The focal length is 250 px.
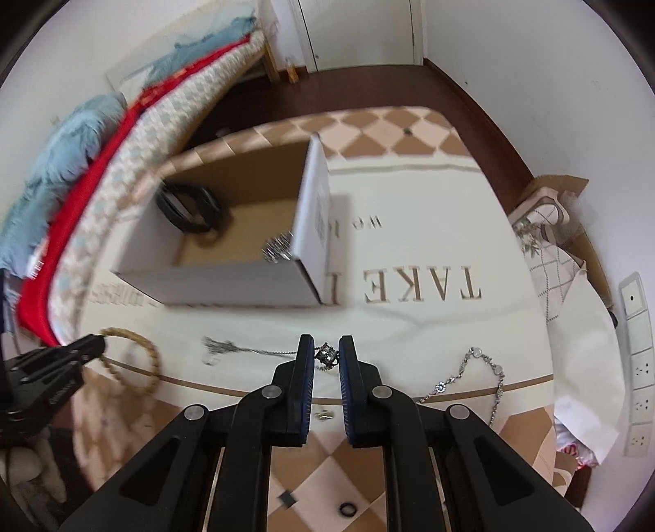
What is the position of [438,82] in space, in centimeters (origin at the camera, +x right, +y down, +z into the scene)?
(76.7, -133.1, 120.0)

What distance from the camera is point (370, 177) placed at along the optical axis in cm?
24.7

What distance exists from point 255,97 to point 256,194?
5.829 feet

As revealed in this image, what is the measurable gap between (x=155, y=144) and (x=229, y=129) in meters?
0.902

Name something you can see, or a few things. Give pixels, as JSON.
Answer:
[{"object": "thin silver chain necklace", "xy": [254, 350]}]

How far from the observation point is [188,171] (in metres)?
0.214

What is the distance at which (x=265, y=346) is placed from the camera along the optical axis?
18.8 cm

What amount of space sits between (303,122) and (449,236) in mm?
270

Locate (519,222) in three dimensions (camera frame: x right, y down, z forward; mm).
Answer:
(434, -125, 434)

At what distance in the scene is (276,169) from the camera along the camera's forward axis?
0.216 metres

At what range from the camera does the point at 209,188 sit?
23.6cm

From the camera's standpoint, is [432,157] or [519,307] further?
[432,157]

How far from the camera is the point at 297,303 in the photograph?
190 millimetres

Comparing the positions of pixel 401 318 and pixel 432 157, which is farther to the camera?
pixel 432 157

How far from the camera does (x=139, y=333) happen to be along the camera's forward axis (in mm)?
216

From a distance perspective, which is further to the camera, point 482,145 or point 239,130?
point 239,130

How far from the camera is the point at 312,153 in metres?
0.173

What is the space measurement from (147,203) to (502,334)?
0.342 m
